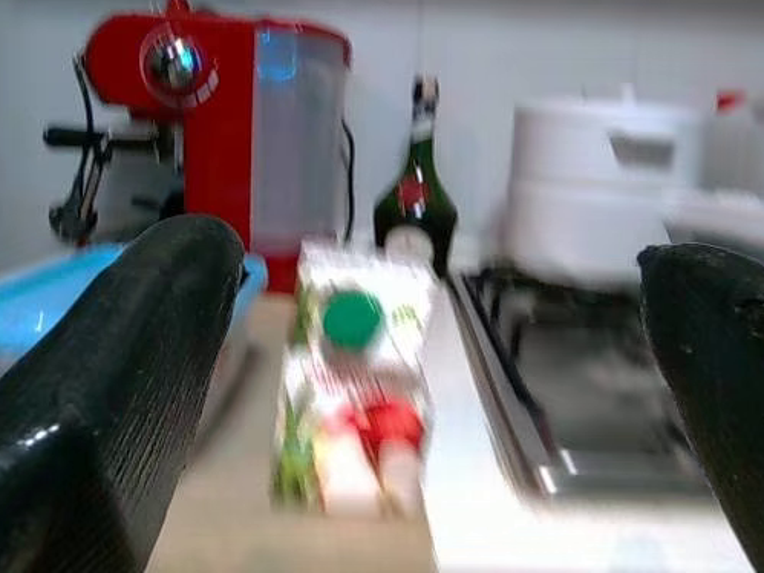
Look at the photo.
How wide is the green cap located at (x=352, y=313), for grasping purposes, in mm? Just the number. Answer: 27
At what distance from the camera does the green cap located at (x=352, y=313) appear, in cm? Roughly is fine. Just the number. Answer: 30
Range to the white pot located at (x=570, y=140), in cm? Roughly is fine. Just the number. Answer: 60
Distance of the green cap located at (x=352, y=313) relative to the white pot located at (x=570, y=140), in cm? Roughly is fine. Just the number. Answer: 37
